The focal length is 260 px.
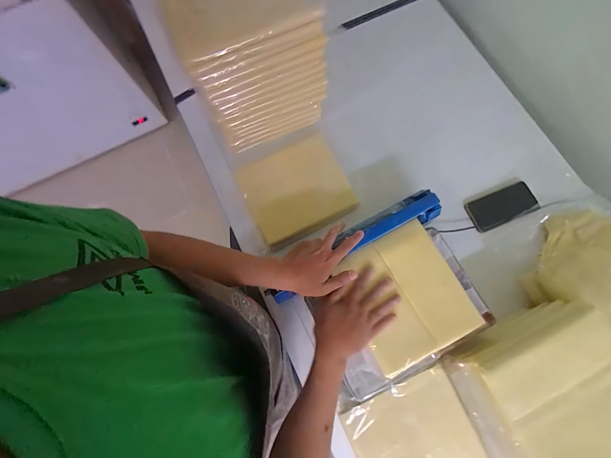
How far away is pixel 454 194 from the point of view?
2.243 feet

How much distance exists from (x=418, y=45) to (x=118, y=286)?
70.6cm

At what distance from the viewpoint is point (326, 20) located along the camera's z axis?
1.416ft

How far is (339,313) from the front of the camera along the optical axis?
436 millimetres

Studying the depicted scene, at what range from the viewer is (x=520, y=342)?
450mm

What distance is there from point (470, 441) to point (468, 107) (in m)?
0.696

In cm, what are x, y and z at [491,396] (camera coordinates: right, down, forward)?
(30.1, 27.1, 41.9)

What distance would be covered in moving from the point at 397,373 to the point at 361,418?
0.099m

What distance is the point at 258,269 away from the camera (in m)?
0.438

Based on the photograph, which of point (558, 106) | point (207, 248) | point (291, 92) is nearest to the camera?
point (207, 248)

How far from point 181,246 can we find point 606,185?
0.952 m

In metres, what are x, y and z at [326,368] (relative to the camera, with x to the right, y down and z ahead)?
(0.033, 0.215, 0.401)

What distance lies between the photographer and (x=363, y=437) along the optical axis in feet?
1.460

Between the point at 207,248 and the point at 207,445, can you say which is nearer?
the point at 207,445

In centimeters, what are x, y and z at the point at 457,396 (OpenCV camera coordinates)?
(25.5, 28.2, 43.7)

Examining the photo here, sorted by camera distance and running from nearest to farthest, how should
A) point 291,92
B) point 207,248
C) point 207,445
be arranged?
point 207,445
point 207,248
point 291,92

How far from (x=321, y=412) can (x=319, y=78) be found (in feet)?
1.979

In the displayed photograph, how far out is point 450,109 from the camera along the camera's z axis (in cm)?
64.3

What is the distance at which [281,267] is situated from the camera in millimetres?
443

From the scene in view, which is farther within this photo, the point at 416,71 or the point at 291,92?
the point at 416,71

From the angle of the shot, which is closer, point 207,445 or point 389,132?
point 207,445

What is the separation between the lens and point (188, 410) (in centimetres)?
19.0

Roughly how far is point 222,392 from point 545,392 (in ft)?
1.677
